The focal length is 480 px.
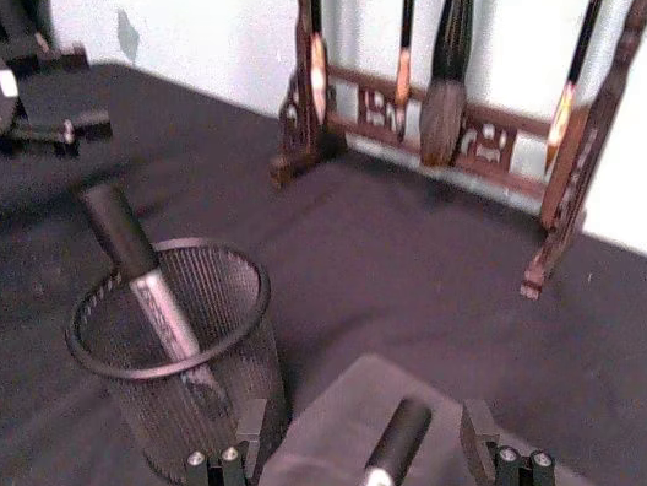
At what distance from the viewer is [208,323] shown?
272mm

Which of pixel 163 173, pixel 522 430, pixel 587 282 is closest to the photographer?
pixel 522 430

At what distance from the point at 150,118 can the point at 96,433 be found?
442 millimetres

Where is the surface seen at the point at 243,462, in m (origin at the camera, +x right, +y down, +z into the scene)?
(-0.023, 0.063, 0.137)

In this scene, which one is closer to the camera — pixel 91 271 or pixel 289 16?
pixel 91 271

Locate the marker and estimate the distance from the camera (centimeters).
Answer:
(391, 443), 23.5 centimeters

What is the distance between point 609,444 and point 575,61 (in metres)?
0.217

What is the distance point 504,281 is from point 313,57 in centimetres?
23.7

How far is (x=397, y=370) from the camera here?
29.1cm

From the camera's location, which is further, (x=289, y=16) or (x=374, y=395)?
(x=289, y=16)

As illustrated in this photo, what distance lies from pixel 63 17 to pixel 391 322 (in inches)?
33.90

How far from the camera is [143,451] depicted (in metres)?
0.239

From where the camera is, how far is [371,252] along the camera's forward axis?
15.08 inches

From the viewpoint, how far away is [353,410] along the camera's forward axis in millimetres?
271

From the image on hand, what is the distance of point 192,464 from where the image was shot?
0.136m

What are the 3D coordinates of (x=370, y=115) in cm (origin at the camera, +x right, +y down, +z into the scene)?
(4.1, -10.9, 42.0)

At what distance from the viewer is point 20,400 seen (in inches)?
11.34

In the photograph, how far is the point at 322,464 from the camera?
246 mm
